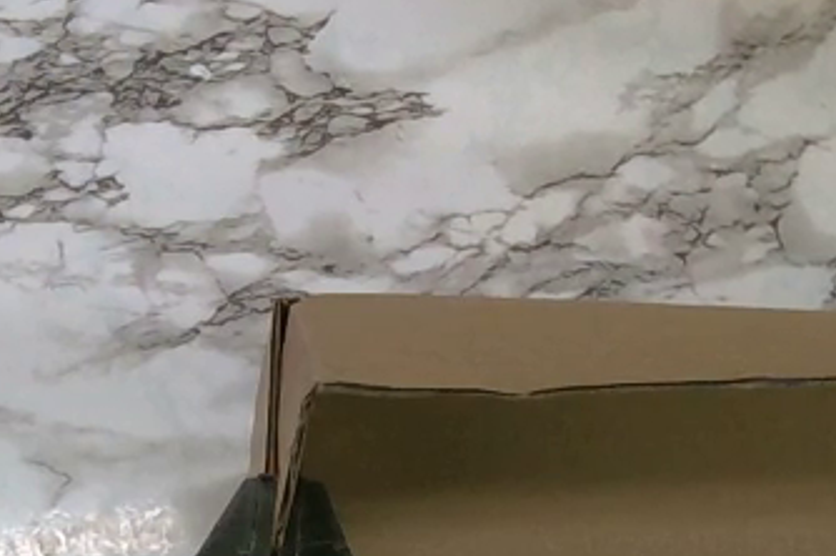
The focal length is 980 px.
Question: If an object sitting exactly at the photo's centre swapped places with the cardboard @ (606,497), which way would that object move, left or right?
Answer: right

Question: Tapping the cardboard @ (606,497) on its left edge sends it which way, toward the centre or away from the centre of the image?
Answer: away from the centre

